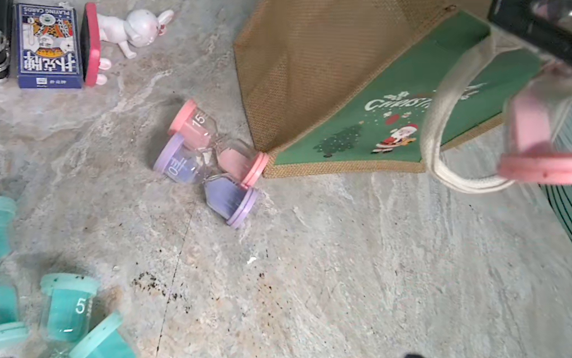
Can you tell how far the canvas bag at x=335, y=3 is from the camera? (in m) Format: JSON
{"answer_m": 0.330}

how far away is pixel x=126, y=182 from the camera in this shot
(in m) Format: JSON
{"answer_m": 0.343}

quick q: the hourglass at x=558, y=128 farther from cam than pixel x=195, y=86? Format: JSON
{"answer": false}

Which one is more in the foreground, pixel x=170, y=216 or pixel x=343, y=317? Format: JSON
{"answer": "pixel x=170, y=216"}

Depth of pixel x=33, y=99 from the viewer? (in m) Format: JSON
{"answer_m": 0.323}

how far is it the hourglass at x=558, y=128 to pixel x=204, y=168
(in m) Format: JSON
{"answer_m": 0.273}

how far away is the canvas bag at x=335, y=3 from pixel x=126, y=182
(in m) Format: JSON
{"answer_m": 0.244}

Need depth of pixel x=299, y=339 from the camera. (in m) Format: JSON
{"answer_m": 0.376}

